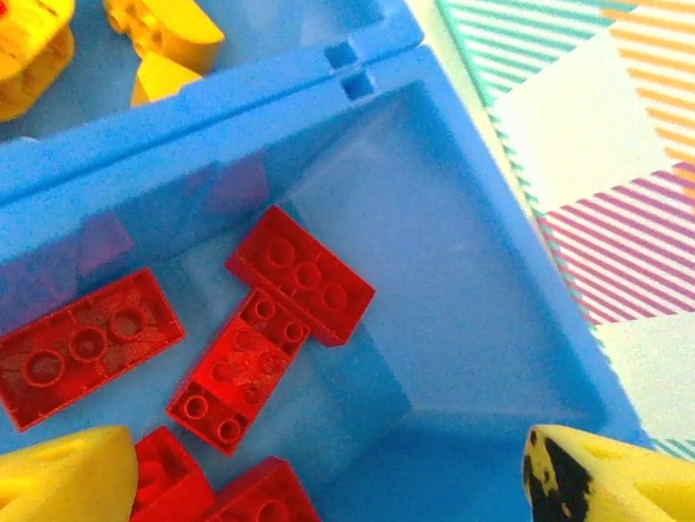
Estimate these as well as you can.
Operator: Need depth of the blue bin at (174, 118) from the camera. Report lengths in mm. Format: JSON
Robot: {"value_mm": 125}
Operator: Need depth of the spot at pixel (497, 377) from the camera. Report lengths in mm. Format: JSON
Robot: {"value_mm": 207}
Operator: Need depth of the spot at pixel (366, 456) from the camera. Report lengths in mm. Format: JSON
Robot: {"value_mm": 242}
Operator: Need depth of the spot at pixel (566, 508) from the camera. Report lengths in mm. Format: JSON
Robot: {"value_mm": 81}
Operator: Need depth of the spot at pixel (99, 80) from the camera. Report lengths in mm. Format: JSON
Robot: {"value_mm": 224}
Operator: Need depth of the spot at pixel (576, 34) from the camera. Report lengths in mm. Format: JSON
Robot: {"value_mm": 309}
Operator: Compute the depth of the spot at pixel (304, 413) in camera coordinates. Report lengths in mm. Format: JSON
Robot: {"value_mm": 237}
Operator: The spot at pixel (497, 377) and the blue bin at (174, 118): distance in mm? Format: JSON
Robot: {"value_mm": 155}
